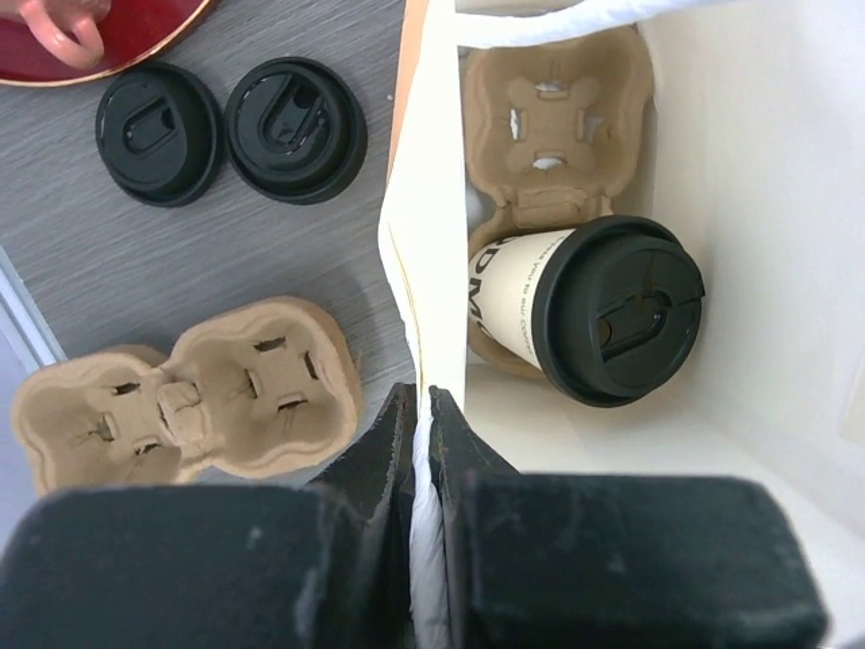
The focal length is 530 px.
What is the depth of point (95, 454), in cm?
35.8
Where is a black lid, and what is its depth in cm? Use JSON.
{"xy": [295, 122], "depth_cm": 32.3}
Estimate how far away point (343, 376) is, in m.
0.316
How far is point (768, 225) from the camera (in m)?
0.215
